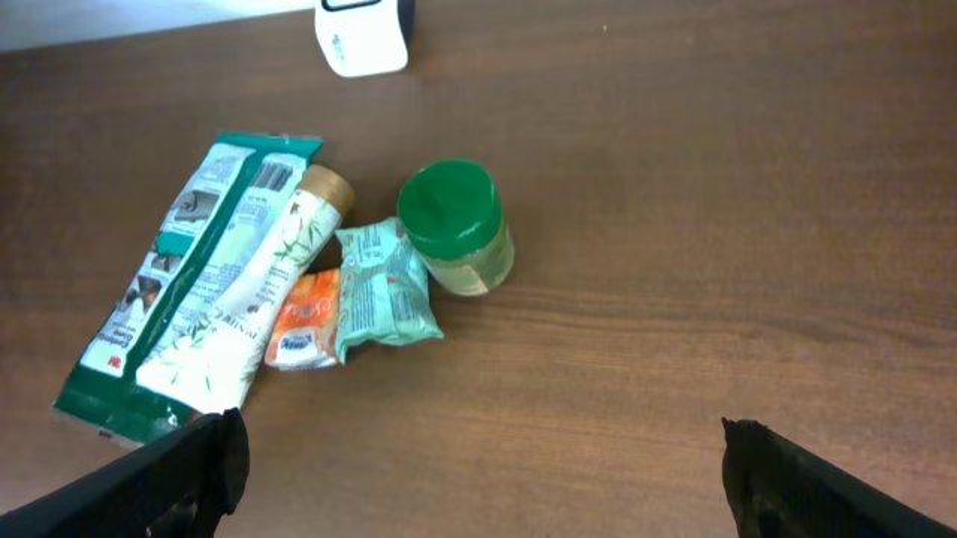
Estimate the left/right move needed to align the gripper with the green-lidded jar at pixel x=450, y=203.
1.7 centimetres left
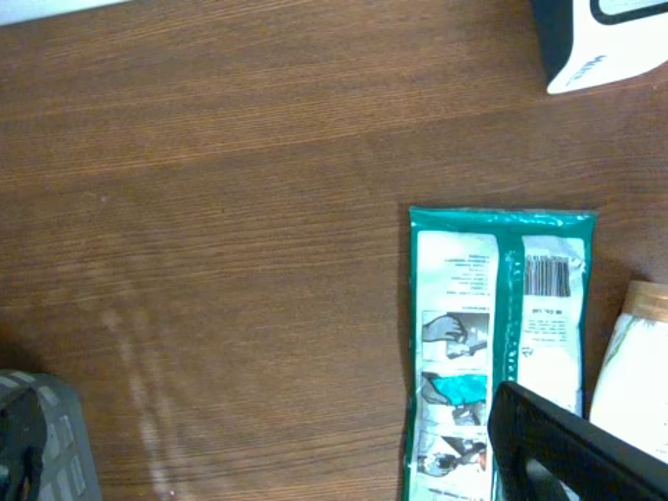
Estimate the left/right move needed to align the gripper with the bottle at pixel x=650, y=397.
27.1 centimetres right
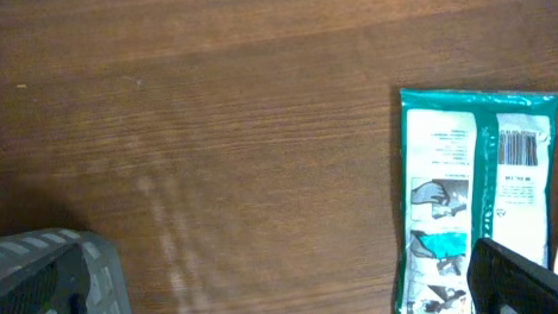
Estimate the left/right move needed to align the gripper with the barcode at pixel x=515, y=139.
21.1 centimetres right
